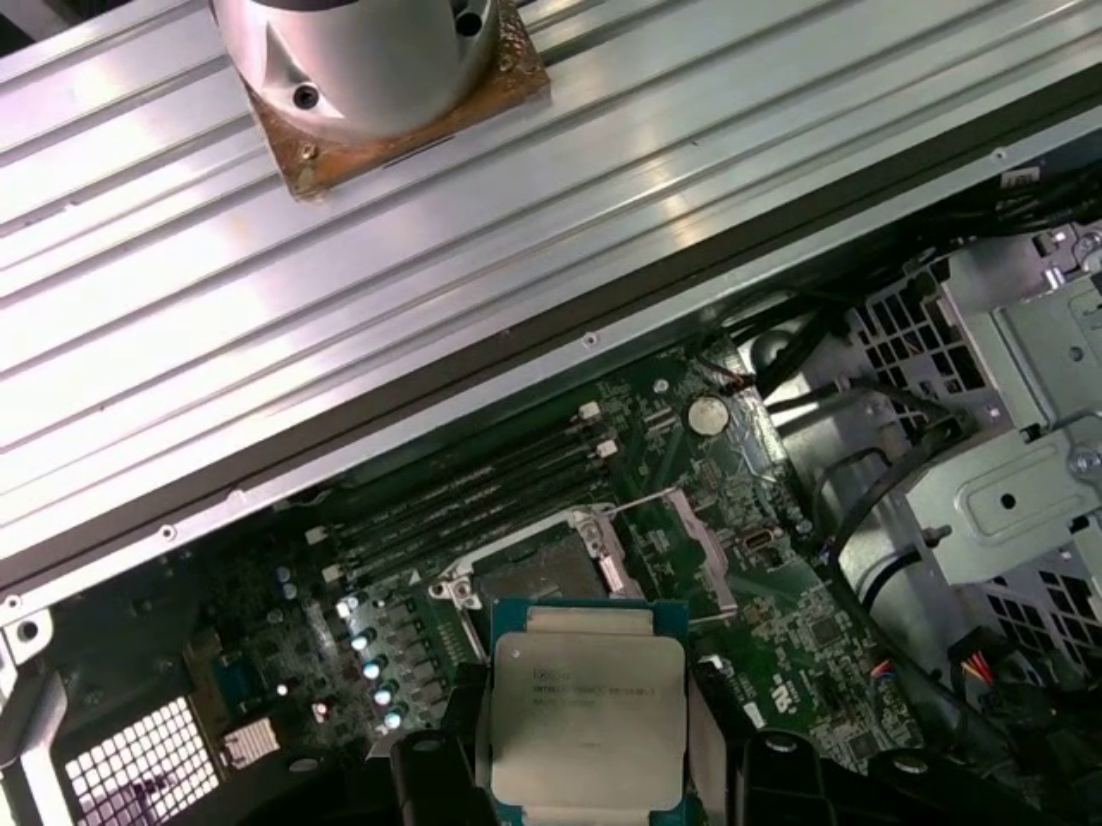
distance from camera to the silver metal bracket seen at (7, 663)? About 199 millimeters from the camera.
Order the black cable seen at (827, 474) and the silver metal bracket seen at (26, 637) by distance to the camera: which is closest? The silver metal bracket is closest.
